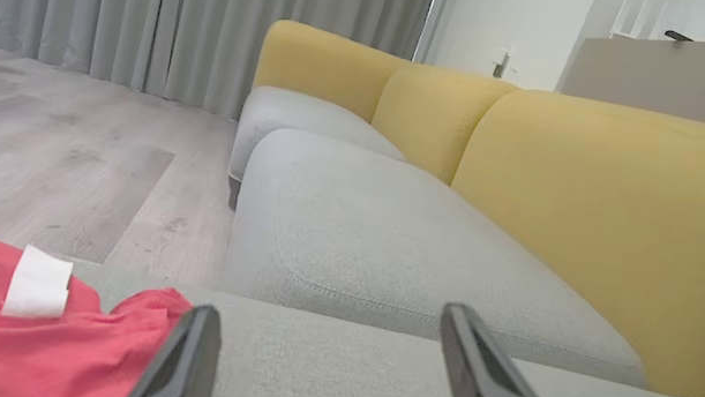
Need to know the nearer one: pixel (685, 262) or pixel (579, 9). Reply in plain English.
Answer: Pixel (685, 262) is closer to the camera.
So how much further back is pixel (365, 89) than pixel (415, 206), then? Reply in plain English.
Answer: My estimate is 71.0 inches.
Pixel (508, 256) is how far from the camera? Reply in plain English.
Answer: 36.6 inches or so.
Which is the closer of the two, pixel (585, 236) or pixel (49, 314)? Reply in plain English.
Answer: That's pixel (49, 314).
What distance is there between pixel (365, 89) and pixel (585, 236)? Reply in plain English.
Answer: About 76.0 inches apart.
Checking: how far is pixel (415, 206) from pixel (579, 9)? Reply in plain English.
Answer: Looks like 49.9 inches.
Give the 3D distance separating pixel (49, 314) and pixel (685, 262). Reply in plain English.
Answer: My estimate is 33.4 inches.
